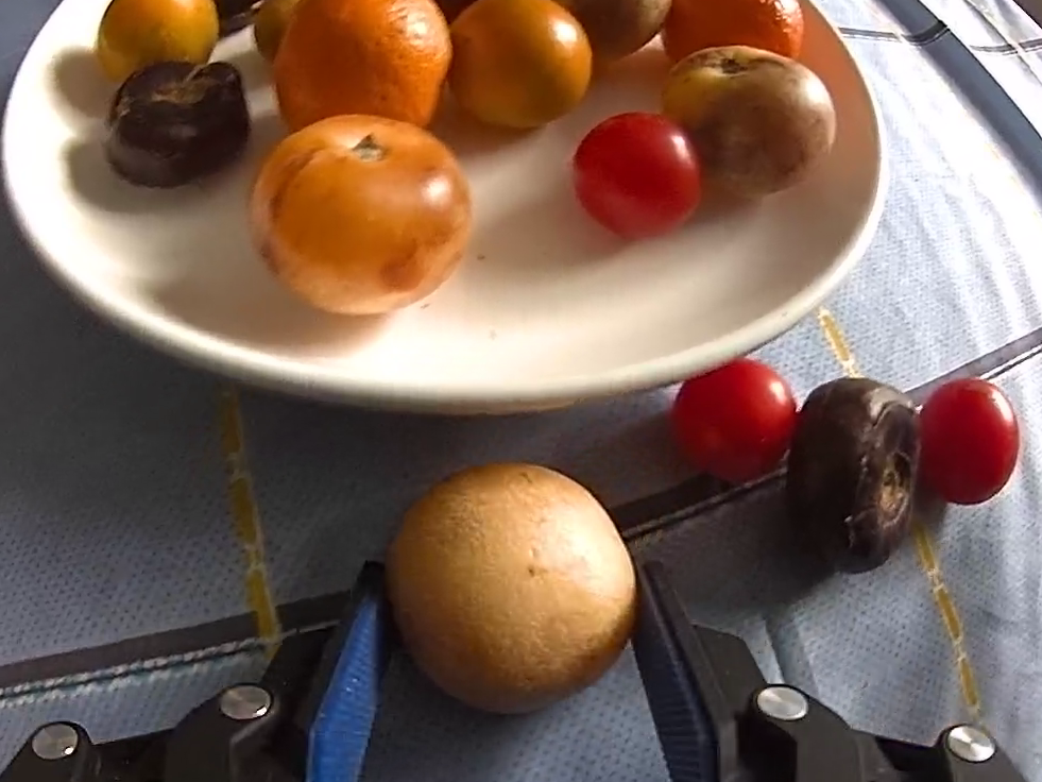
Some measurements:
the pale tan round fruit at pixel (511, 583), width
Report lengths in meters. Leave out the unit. 0.041
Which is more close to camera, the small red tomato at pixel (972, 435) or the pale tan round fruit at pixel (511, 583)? pale tan round fruit
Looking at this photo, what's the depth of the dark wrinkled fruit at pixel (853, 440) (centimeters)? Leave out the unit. 11.7
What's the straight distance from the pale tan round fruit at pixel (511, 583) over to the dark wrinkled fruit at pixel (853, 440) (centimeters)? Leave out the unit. 7.3
